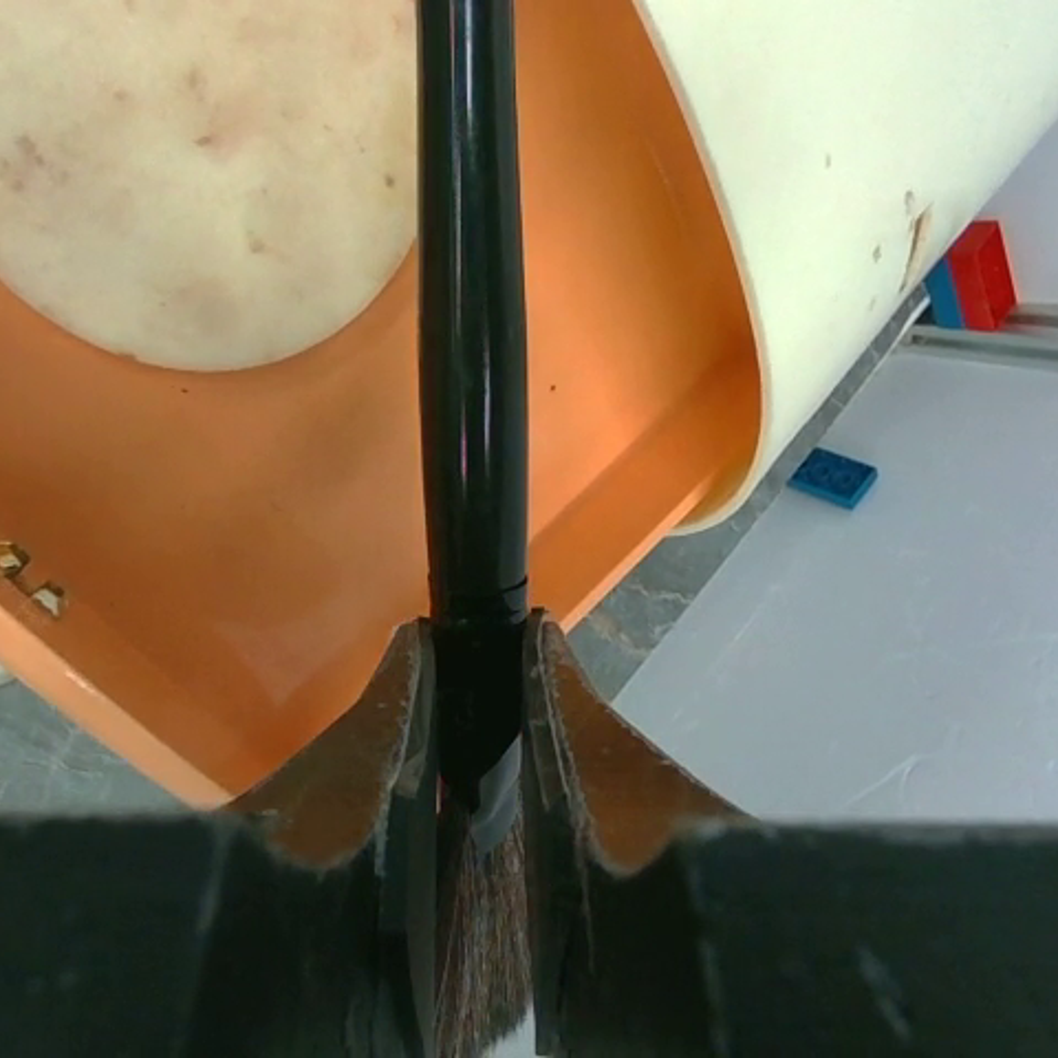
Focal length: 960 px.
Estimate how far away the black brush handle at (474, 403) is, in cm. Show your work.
True size ≈ 1.3 cm
Edge pixels: (422, 405), (526, 402)
Size in the image = √((526 − 422)² + (405 − 402)²) = 104 px
Distance = focal length × true size ÷ size in the image = 960 × 1.3 ÷ 104 = 12.0 cm
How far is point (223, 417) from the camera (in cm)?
19.2
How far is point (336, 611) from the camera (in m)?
0.223
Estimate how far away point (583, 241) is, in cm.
22.1
